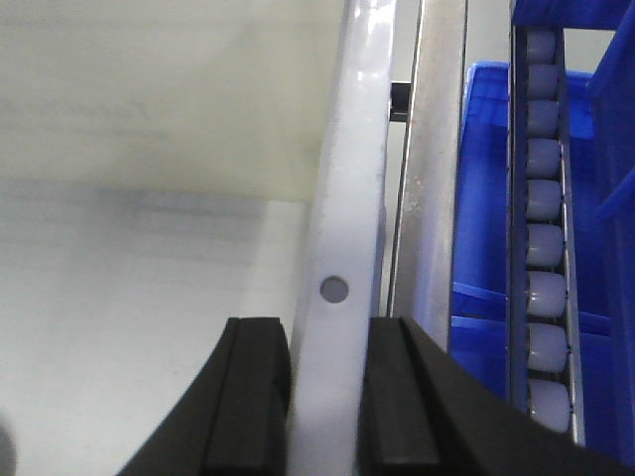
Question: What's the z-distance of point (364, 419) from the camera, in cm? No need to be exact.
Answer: 9 cm

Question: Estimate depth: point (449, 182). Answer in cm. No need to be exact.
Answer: 33 cm

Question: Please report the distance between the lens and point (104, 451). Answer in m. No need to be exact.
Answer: 0.30 m

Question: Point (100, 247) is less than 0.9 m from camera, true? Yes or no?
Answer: Yes

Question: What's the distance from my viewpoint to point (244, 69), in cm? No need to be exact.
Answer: 25 cm

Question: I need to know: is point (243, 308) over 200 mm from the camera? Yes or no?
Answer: Yes

